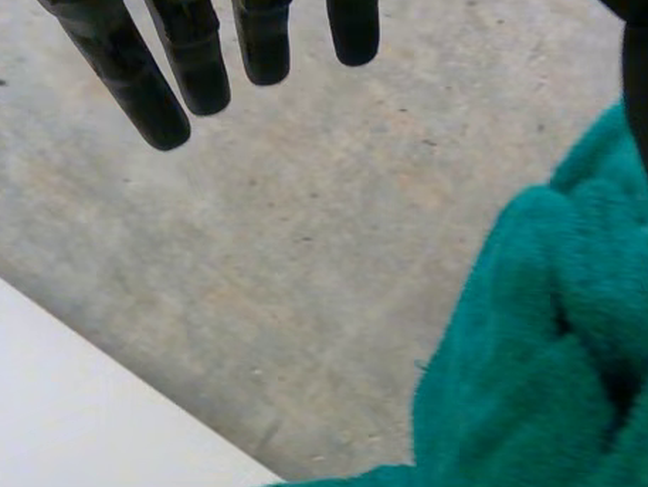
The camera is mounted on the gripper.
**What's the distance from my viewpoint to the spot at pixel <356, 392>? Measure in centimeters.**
About 45 centimeters

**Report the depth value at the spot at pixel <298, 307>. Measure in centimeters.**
About 46 centimeters

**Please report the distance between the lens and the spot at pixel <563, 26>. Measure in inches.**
About 19 inches

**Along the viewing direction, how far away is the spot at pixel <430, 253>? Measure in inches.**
About 18 inches

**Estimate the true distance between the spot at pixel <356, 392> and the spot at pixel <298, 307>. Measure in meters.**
About 0.08 meters

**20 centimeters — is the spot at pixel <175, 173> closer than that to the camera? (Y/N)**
N

